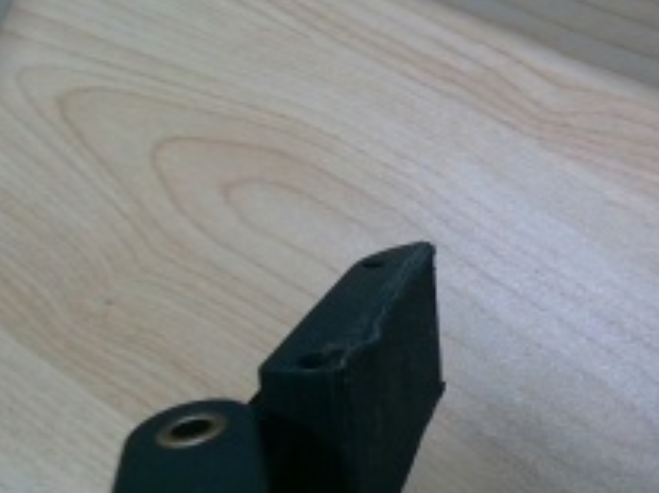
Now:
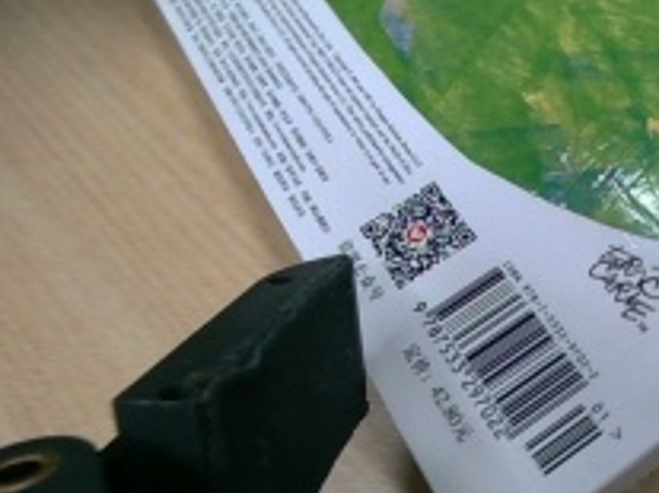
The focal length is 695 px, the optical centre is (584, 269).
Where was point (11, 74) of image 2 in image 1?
out of view
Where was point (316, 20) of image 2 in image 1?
out of view
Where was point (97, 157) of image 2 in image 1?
out of view
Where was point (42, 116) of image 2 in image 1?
out of view
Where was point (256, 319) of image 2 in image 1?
on the gripper
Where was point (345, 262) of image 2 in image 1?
on the gripper
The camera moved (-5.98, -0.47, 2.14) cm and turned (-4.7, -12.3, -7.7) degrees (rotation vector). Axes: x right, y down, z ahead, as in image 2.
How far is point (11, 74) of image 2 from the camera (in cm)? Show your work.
Same point in image 1: out of view, so can't triangulate
Estimated depth ~ 15.8 cm
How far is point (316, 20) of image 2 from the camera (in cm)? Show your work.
Same point in image 1: out of view, so can't triangulate
Estimated depth ~ 13.6 cm
